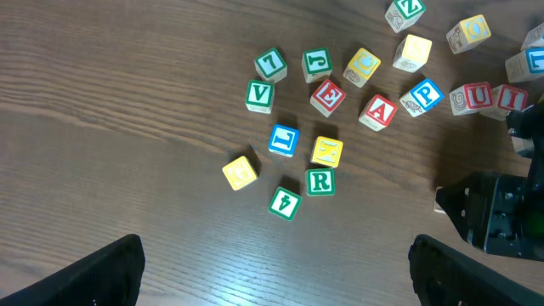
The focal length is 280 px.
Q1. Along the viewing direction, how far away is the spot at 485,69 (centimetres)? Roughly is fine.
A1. 35

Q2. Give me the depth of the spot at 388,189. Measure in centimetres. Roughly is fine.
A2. 34

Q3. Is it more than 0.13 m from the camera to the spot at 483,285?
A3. No

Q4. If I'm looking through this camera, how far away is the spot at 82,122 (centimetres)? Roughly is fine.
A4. 36

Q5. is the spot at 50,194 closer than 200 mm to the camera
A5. No

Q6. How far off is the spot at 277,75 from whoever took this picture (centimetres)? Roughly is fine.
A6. 34

